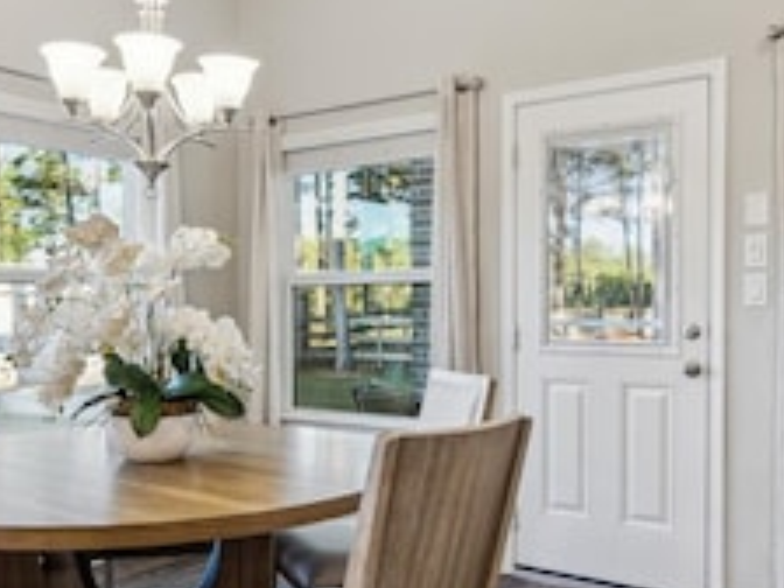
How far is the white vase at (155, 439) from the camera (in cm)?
224.2
